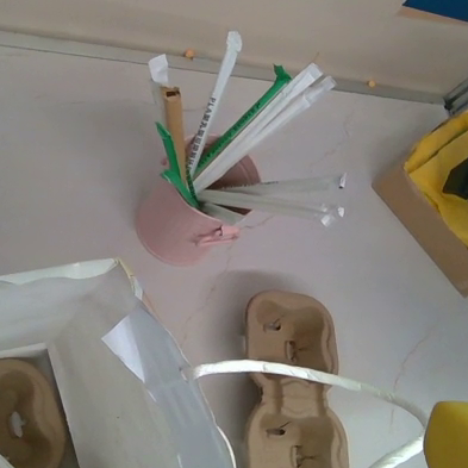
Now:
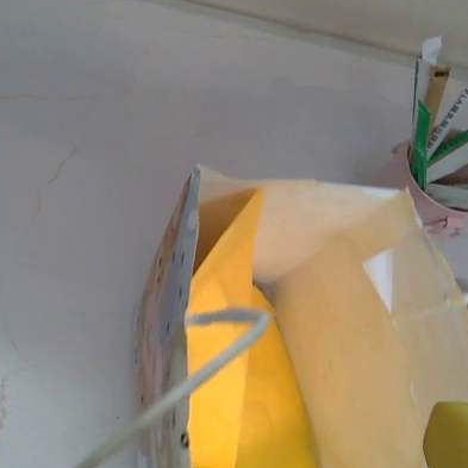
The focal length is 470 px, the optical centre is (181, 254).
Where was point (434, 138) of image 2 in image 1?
[195, 148]
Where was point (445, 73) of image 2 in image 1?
[176, 92]
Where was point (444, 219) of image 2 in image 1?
[219, 228]
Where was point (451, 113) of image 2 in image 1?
[204, 122]
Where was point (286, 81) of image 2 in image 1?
[47, 100]
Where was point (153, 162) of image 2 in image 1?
out of view
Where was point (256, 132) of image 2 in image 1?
[23, 162]
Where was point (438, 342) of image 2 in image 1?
[188, 414]
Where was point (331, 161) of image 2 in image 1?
[111, 179]
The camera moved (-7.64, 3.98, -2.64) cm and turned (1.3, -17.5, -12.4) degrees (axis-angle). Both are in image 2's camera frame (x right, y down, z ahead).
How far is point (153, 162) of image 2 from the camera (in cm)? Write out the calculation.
Match in image 1: out of view, so can't triangulate
Depth by eye ≈ 51.1 cm
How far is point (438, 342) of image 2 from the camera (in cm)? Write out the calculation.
Match in image 1: (188, 414)
Lens distortion: small
Without the rotation = (188, 414) rotated by (-1.3, 17.5, 12.4) degrees = (298, 447)
Disparity in x = 298 - 438 = -140 px
Pixels from centre = 298 - 181 = 117 px
Depth = (focal length × move right - pixels from centre × move ahead) / disparity = (470 × (-7.64) - 117 × (-2.64)) / (-140) = (-3590.8 - (-308.88)) / (-140) = -3281.92 / (-140) = 23.4 cm
